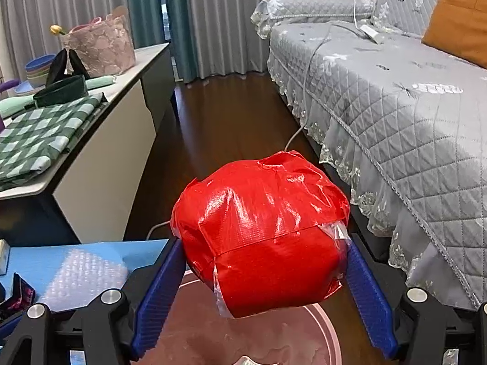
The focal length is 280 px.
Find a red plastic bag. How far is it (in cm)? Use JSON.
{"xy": [262, 231], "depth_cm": 10.1}
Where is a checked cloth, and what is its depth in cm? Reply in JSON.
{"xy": [38, 134], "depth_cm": 38.0}
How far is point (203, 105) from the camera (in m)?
1.549
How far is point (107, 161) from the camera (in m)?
0.483
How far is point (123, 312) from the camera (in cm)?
6.5
